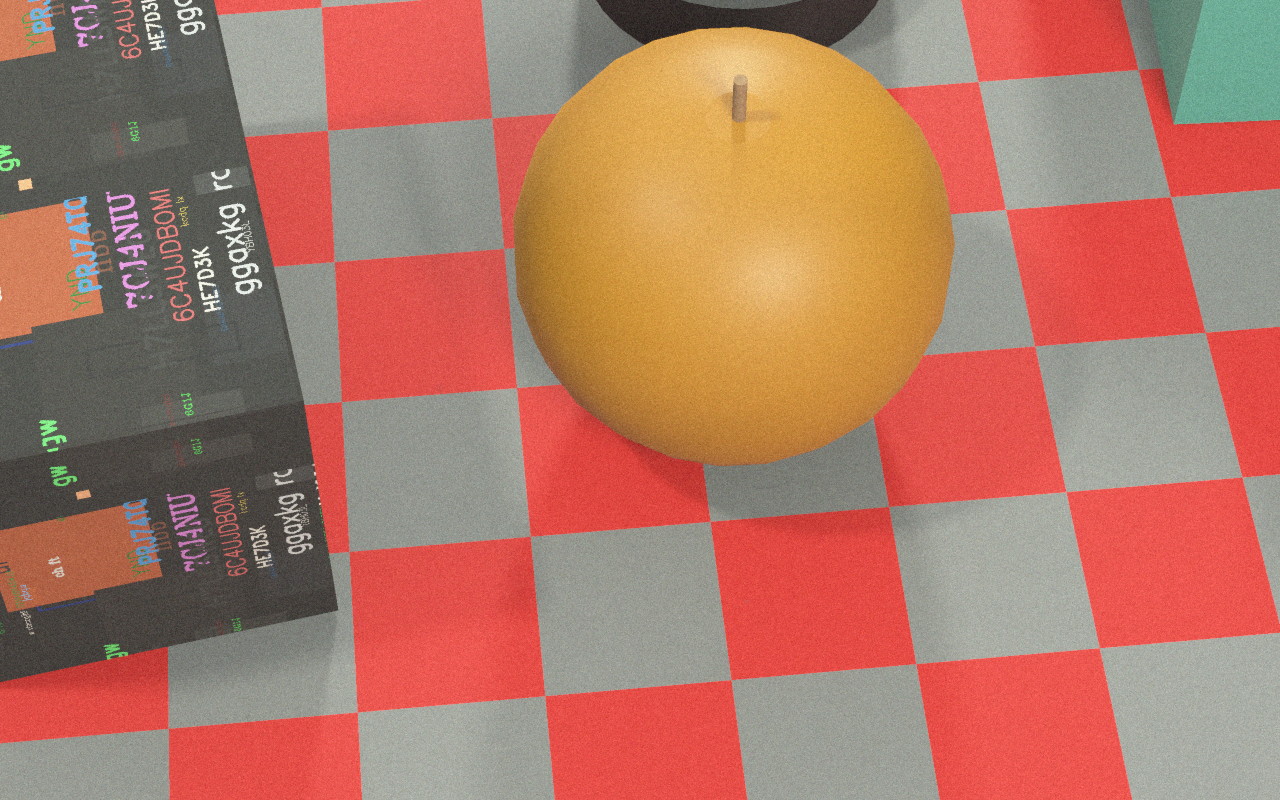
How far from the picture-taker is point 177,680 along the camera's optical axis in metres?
0.540

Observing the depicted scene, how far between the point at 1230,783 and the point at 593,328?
0.465ft

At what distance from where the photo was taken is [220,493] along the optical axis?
506 mm

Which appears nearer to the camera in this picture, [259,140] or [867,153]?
[867,153]

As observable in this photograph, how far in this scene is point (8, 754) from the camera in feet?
1.744

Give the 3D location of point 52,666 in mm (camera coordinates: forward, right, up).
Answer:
(539, -108, -49)

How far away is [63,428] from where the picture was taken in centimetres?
48.5

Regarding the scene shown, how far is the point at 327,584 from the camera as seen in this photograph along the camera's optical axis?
539 mm

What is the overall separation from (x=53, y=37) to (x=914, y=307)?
16.4cm

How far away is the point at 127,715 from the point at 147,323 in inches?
3.21

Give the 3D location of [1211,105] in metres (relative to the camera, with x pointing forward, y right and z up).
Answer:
(0.610, 0.119, 0.061)

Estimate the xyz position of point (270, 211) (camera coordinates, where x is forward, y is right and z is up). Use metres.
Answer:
(0.601, -0.076, 0.039)

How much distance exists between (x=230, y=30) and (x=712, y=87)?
149 millimetres

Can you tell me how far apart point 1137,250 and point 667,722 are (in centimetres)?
14.5

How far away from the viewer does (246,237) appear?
1.665ft

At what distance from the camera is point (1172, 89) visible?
24.17 inches

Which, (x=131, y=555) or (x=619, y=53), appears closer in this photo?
(x=131, y=555)

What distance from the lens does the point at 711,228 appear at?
0.509 meters

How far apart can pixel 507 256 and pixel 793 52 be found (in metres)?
0.090

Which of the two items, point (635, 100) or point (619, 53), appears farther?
point (619, 53)

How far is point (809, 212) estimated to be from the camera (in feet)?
1.678
